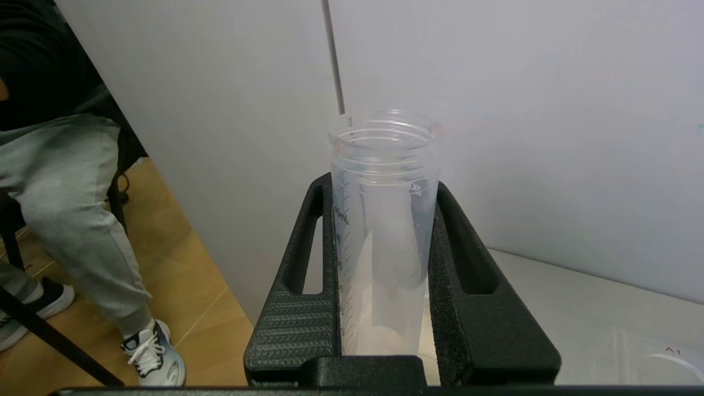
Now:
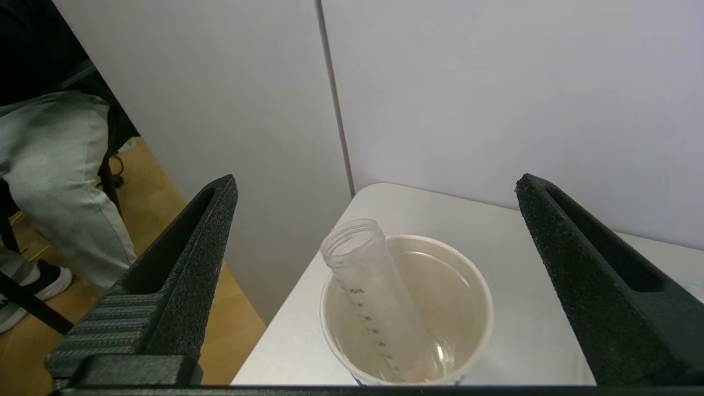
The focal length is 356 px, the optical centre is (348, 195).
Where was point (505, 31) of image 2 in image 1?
[509, 100]
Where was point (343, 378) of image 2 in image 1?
out of view
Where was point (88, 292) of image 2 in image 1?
[90, 311]
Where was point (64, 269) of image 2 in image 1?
[67, 287]
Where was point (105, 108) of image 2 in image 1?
[116, 130]
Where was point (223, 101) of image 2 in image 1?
[238, 140]
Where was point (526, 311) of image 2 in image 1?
hidden
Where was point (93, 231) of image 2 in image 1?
[101, 252]
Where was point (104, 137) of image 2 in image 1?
[114, 158]
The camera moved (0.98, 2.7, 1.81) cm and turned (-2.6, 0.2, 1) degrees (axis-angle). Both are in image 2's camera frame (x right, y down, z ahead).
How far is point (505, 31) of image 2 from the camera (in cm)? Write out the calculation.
Same point in image 1: (509, 100)
Lens distortion: small
Without the rotation = (509, 100) rotated by (2.6, -0.2, -1) degrees = (508, 80)
Parallax in y = 80 − 31 = 49 px
Pixels from centre = 80 − 195 = -115 px
Depth = (focal length × move down − pixels from centre × move ahead) ÷ parallax = (356 × 2.7 − (-115) × 1.81) ÷ 49 = (961.2 − (-208.15)) ÷ 49 = 1169.35 ÷ 49 = 23.9 cm
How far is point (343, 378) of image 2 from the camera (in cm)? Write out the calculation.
Same point in image 1: out of view, so can't triangulate
Depth ≈ 23.8 cm
